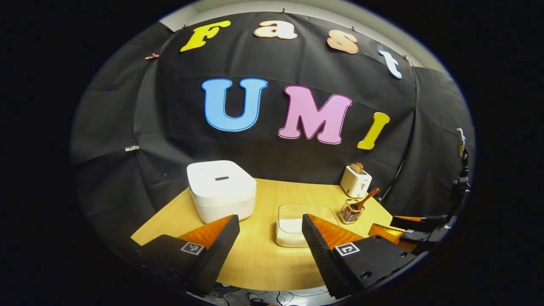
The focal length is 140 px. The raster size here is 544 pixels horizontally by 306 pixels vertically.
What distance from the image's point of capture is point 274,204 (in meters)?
0.626

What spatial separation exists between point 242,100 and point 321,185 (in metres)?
0.760

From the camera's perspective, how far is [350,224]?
0.486m

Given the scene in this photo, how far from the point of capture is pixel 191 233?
3.50 inches

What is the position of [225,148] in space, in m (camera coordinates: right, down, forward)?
(-0.266, -0.053, 0.727)

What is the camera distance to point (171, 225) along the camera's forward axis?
34.6 cm

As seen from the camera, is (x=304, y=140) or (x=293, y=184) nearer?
(x=304, y=140)

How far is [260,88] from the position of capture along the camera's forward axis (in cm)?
57.3

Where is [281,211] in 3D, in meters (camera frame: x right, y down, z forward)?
(0.034, 0.246, 0.496)

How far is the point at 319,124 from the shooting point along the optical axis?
0.654 m

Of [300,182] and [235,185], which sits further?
[300,182]

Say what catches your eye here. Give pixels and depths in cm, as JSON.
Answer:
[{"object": "rice cooker", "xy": [222, 196], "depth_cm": 37.6}]

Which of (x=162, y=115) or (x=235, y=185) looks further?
(x=162, y=115)

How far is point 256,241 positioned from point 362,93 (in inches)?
36.25

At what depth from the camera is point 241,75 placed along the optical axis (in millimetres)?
542

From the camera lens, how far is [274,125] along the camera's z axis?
66.5 centimetres

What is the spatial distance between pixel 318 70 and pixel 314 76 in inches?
1.99

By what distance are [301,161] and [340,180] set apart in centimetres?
34.2
